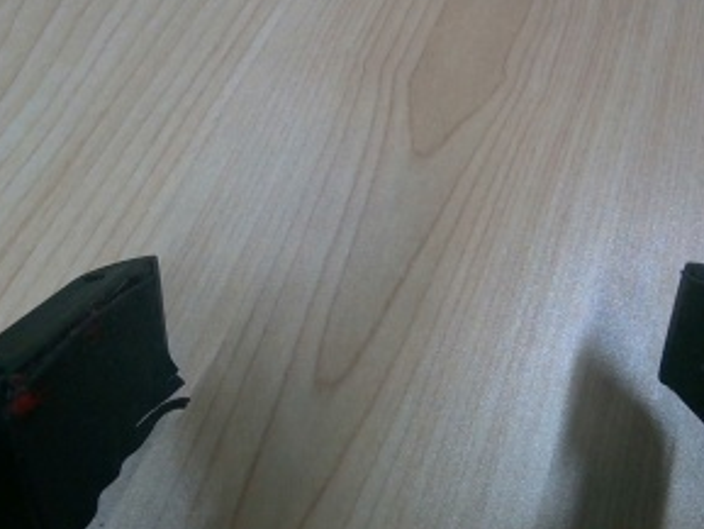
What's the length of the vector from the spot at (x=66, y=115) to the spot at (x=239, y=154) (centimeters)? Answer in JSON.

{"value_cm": 4.8}

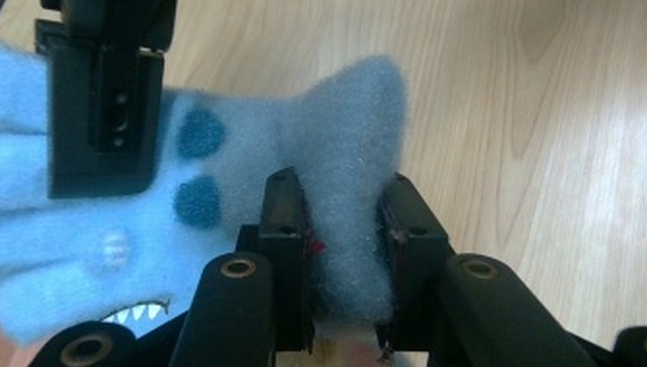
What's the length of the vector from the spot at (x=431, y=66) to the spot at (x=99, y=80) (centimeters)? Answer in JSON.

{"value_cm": 21.4}

